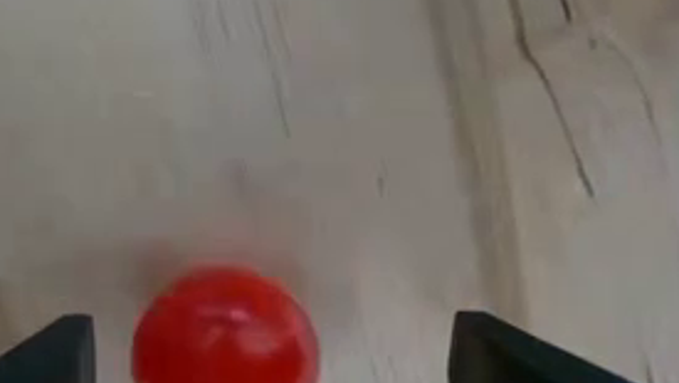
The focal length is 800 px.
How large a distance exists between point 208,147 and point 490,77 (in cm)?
3.9

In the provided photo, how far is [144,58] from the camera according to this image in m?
0.107

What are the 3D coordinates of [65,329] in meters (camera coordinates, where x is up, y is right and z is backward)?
(-0.017, -0.034, -0.096)

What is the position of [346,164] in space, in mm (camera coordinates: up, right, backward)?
(4, 1, -114)

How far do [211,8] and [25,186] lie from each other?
1.44 inches

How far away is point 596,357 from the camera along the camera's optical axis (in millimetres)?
127

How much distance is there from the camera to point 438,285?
121 mm

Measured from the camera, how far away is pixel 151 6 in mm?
105

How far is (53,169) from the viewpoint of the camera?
11.0 centimetres

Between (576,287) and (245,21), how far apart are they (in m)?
0.062

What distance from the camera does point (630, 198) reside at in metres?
0.119

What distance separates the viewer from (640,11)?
111 millimetres

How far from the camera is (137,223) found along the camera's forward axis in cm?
11.3

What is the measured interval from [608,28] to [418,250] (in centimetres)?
3.9

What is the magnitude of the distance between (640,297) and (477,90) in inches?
1.59

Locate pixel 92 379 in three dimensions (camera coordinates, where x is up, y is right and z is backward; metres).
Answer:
(-0.025, -0.032, -0.100)

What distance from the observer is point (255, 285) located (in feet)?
0.353

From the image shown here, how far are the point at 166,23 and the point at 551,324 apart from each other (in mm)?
71
